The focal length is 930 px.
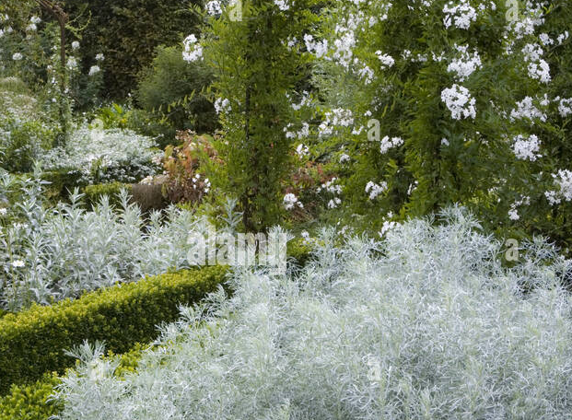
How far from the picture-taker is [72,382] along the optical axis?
3.07 m

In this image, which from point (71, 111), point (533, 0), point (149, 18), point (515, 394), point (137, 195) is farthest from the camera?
point (149, 18)

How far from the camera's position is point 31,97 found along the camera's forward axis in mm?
11420

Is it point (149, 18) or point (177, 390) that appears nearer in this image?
point (177, 390)

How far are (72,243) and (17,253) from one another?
33cm

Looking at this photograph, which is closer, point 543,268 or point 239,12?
point 543,268

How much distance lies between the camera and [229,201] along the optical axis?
5756 mm

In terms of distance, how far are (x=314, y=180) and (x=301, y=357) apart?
5.48 meters

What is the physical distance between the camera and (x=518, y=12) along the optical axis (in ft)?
17.3

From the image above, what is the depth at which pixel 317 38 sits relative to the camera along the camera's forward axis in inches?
328

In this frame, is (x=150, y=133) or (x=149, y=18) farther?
(x=149, y=18)

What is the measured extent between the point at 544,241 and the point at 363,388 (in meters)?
2.10

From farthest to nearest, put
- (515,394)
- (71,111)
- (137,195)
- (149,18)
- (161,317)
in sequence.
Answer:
1. (149,18)
2. (71,111)
3. (137,195)
4. (161,317)
5. (515,394)

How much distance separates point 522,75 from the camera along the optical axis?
5.13m

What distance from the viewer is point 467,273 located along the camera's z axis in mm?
3950

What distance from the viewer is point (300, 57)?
581 cm

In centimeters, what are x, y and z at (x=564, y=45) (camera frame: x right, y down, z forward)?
(167, -98, 583)

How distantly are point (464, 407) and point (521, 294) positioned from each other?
1201mm

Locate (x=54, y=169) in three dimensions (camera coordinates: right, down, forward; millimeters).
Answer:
(-2273, -392, 9137)

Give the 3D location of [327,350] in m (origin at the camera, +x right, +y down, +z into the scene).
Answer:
(0.14, 0.46, 3.05)

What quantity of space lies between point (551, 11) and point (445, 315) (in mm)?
3137

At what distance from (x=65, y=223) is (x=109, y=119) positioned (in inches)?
253

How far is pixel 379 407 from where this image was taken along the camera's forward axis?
112 inches
